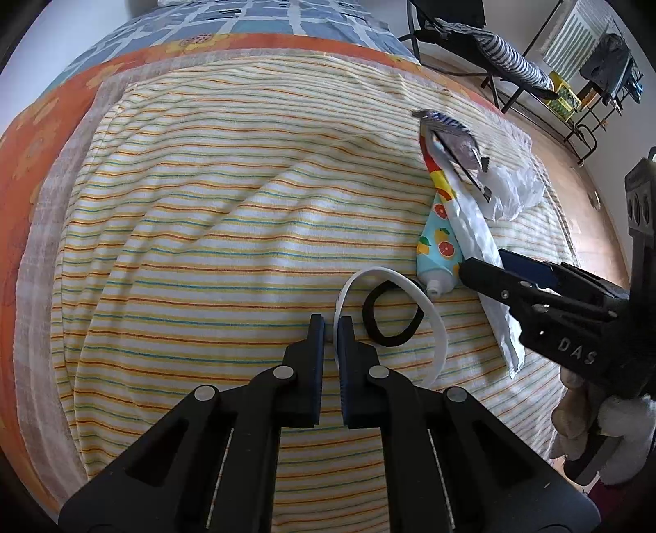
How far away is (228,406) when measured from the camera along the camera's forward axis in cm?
6.5

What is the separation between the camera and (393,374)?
77 mm

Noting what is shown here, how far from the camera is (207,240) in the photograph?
0.125m

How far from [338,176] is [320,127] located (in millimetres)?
51

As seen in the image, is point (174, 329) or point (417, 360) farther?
point (417, 360)

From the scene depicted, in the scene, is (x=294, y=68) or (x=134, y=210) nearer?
(x=134, y=210)

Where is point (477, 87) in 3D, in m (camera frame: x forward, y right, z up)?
(1.219, 1.022, 1.180)

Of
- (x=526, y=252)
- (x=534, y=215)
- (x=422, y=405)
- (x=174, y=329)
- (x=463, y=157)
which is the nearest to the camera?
(x=422, y=405)

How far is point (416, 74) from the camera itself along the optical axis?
318mm

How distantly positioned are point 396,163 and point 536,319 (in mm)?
146

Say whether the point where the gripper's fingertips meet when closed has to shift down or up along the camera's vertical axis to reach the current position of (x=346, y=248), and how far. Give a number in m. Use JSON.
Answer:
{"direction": "up", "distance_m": 0.041}

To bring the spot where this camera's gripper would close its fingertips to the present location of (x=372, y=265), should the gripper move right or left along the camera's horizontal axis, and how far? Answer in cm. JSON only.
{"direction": "right", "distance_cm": 2.5}

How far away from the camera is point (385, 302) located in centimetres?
13.8

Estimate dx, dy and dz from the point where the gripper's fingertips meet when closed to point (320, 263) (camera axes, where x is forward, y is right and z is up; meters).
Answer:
(0.007, -0.004, 0.032)

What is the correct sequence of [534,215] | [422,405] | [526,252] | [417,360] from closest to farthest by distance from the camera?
[422,405] < [417,360] < [526,252] < [534,215]

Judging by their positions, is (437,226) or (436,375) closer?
(436,375)

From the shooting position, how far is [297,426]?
6.6 cm

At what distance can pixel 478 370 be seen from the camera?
13.6 cm

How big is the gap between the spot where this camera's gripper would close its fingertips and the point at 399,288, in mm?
47

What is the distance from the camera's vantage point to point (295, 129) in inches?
6.64

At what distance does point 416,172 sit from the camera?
18.3cm

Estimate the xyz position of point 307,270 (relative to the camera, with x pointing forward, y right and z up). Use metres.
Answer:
(0.134, -0.011, -0.006)

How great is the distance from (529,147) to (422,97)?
259 mm

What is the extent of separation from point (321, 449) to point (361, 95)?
0.920ft

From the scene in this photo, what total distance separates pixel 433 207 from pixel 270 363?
0.142 m

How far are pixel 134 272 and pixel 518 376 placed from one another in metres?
0.273

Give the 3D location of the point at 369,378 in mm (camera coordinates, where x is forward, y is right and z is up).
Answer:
(76, 13, -39)
